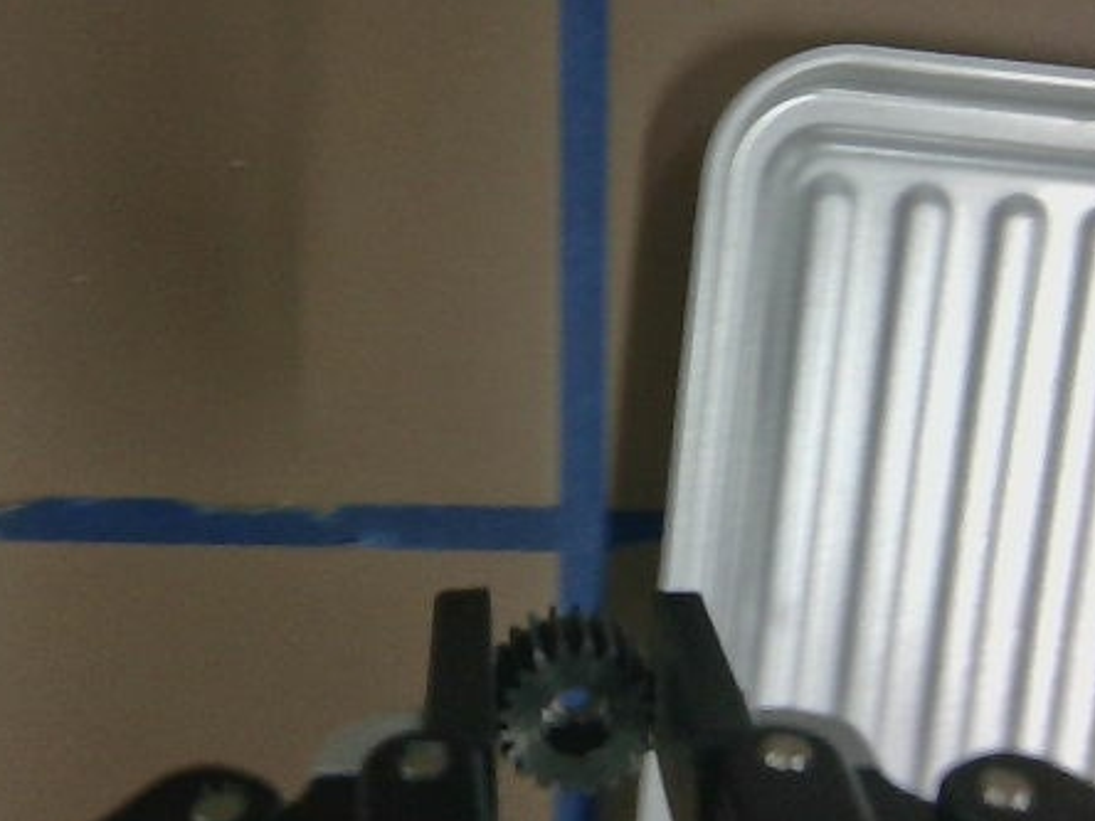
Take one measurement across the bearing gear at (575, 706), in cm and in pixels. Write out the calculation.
Physical span ≈ 2.3 cm
Edges: (575, 612), (575, 790)
Span in pixels = 790 - 612 = 178 px
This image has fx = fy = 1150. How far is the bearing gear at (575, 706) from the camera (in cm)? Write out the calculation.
Depth = focal length * physical span / span in pixels = 1150 * 2.3 / 178 = 14.9 cm
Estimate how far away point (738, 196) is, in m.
0.232
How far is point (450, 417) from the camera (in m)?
0.238
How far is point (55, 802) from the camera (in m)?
0.246
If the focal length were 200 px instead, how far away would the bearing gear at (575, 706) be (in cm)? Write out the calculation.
Depth = focal length * physical span / span in pixels = 200 * 2.3 / 178 = 2.6 cm
